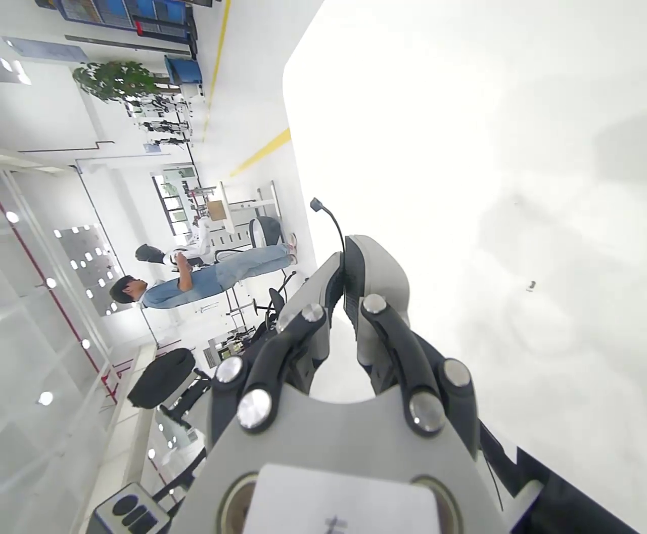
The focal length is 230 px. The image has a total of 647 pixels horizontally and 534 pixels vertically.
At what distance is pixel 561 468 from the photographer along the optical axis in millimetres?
229

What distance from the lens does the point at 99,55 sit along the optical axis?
12.135 feet

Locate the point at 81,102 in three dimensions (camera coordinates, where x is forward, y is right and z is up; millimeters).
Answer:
(4598, -5371, 3020)

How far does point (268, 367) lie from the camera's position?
6.7 centimetres

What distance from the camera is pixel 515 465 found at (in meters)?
0.581

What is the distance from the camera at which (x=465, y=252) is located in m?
0.252

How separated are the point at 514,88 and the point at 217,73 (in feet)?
15.111

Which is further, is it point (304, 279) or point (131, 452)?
point (131, 452)

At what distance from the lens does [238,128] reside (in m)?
3.321

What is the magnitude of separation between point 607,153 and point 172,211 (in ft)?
23.044

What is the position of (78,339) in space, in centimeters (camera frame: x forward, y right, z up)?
(475.6, -558.4, -188.8)

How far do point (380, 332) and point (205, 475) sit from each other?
0.057 m

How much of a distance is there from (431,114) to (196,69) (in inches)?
226.54

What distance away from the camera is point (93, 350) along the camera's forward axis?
195.87 inches

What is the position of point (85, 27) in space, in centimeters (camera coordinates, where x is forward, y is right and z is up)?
(333.2, -388.6, 335.4)

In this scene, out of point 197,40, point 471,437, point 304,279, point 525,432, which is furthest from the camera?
point 197,40

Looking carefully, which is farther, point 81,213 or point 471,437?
point 81,213

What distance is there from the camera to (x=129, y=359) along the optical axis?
5504 mm

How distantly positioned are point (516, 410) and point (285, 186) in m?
2.521

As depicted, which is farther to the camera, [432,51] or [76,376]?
[76,376]

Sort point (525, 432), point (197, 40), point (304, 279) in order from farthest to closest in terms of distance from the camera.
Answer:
point (197, 40) → point (304, 279) → point (525, 432)

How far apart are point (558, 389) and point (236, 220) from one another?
346.6 centimetres

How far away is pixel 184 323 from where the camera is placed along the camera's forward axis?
5.775 meters
